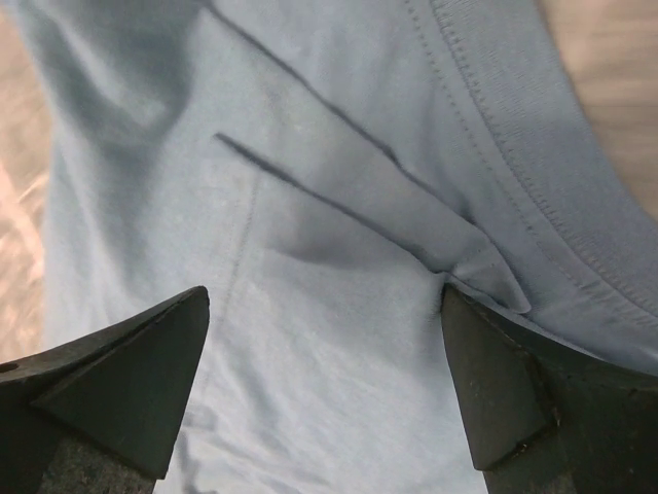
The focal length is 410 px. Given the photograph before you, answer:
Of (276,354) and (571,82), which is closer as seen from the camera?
(571,82)

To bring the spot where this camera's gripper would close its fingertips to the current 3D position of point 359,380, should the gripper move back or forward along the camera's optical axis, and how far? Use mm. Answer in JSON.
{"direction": "forward", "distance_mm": 28}

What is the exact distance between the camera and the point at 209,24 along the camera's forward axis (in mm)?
137

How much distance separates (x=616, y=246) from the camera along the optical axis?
0.397 feet

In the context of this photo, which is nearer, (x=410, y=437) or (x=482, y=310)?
(x=482, y=310)

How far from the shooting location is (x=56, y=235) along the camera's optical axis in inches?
9.02

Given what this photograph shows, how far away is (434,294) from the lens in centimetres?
14.6

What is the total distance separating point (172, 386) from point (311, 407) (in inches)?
3.88

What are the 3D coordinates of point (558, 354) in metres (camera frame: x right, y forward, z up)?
(0.046, 0.084, -0.023)

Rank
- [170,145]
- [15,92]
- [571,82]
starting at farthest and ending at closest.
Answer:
[15,92]
[170,145]
[571,82]

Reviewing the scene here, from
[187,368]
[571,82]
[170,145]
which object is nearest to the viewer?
[571,82]

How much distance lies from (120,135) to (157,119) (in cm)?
2.4

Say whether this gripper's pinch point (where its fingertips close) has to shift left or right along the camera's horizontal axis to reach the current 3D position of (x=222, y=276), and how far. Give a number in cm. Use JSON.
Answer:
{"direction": "left", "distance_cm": 4.8}

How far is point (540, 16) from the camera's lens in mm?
103

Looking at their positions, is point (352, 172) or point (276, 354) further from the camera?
point (276, 354)

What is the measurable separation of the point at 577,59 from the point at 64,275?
0.278m

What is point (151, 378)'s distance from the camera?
104mm

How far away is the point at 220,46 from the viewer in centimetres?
14.0

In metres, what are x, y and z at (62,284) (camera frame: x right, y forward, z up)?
(-0.173, 0.251, -0.025)

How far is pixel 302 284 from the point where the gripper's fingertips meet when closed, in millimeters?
21

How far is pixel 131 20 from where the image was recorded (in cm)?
14.6

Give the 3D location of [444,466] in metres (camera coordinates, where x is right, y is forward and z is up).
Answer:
(0.048, 0.180, -0.099)

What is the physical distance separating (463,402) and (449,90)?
93 mm

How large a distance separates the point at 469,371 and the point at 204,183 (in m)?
0.125

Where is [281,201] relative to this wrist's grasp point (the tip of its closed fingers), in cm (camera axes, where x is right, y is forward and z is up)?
(-1.6, 0.6, 3.5)

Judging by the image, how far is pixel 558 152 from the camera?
0.378 feet
